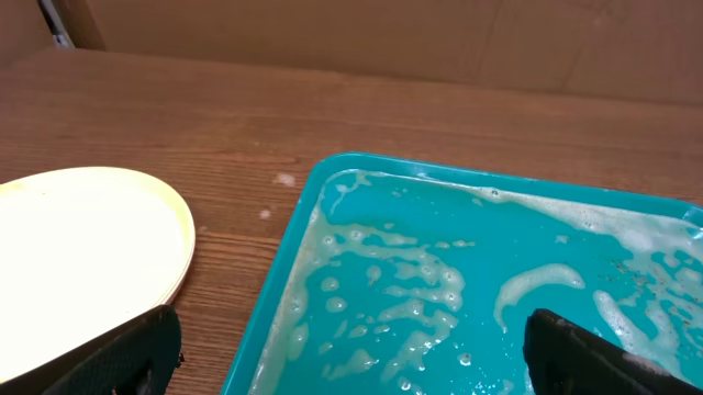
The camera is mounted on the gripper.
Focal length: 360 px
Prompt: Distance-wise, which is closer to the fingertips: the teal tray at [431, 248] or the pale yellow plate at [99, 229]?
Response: teal tray

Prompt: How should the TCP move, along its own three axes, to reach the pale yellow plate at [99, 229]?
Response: left 8.2 inches, down 3.1 inches and forward 7.0 inches

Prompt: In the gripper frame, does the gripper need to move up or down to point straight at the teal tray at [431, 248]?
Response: down

